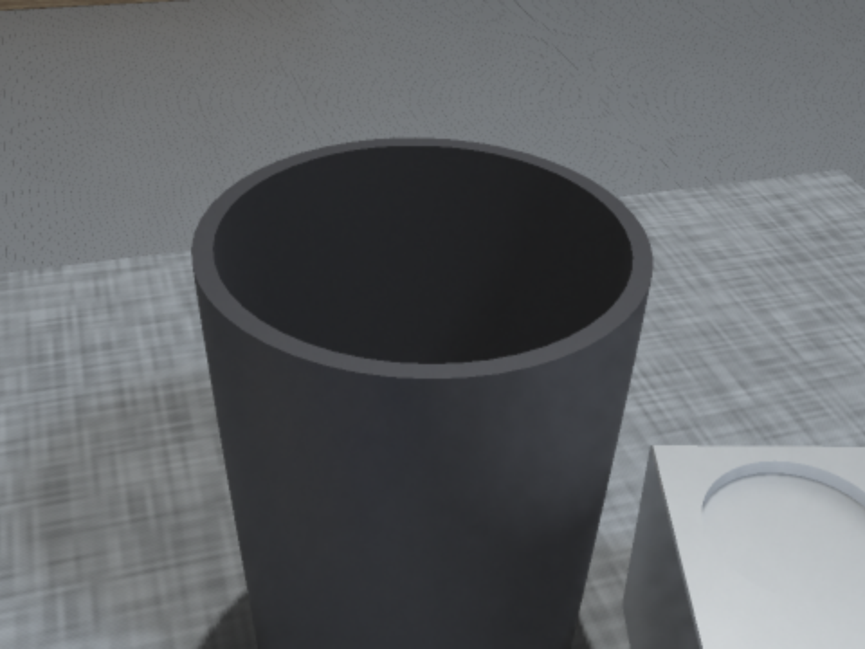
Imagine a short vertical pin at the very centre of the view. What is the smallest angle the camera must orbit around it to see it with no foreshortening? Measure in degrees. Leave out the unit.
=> 35
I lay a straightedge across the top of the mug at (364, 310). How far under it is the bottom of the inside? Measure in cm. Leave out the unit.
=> 10.8
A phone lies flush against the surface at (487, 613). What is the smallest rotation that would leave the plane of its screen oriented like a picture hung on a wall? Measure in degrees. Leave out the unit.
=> 3
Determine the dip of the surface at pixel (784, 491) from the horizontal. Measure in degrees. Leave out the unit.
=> 0
